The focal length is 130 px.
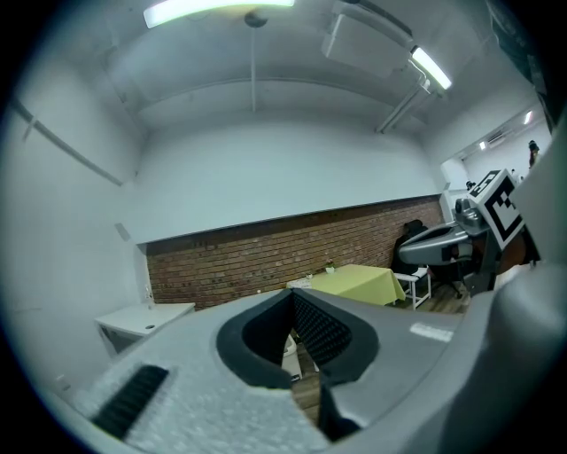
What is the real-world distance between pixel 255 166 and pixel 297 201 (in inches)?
23.80

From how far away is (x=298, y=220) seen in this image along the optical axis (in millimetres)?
1485

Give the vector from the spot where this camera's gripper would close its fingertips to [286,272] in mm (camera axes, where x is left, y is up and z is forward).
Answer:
(1, -453, 1245)

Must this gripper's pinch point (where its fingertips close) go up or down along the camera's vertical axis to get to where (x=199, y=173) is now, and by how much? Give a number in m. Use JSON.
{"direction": "up", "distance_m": 0.617}

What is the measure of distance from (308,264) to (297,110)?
7.128 ft

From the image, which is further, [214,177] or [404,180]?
[404,180]

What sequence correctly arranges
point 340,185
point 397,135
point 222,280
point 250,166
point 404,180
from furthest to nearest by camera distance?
1. point 397,135
2. point 404,180
3. point 340,185
4. point 250,166
5. point 222,280

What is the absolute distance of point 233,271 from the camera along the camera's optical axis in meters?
1.280

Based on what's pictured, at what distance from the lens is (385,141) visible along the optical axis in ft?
6.164

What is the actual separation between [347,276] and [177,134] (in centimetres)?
263.5

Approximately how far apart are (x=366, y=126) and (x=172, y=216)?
3.186 meters

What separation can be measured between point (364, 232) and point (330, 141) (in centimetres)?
131.8

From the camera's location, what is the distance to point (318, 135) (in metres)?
1.609

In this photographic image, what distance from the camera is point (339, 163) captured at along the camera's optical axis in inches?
61.72

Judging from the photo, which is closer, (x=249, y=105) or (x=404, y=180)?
(x=249, y=105)

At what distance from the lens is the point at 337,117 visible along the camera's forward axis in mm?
1759

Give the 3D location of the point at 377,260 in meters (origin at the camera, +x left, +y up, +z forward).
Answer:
(-1.216, -0.474, 1.537)

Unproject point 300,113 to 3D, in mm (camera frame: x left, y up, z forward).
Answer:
(-221, 1665, 1648)

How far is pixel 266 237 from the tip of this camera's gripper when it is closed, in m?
1.310

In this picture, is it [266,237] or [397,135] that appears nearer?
[266,237]

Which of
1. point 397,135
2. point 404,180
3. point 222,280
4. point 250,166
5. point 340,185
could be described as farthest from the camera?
point 397,135

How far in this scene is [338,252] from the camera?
147.9 centimetres

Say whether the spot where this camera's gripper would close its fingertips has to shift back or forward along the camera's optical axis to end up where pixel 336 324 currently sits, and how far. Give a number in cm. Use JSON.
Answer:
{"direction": "back", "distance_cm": 5.5}

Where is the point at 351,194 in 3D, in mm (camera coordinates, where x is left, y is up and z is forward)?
(-790, 362, 1504)

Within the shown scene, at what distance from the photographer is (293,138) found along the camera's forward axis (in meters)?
1.529

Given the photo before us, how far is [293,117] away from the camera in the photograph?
160.7 cm

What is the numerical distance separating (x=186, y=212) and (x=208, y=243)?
0.397 metres
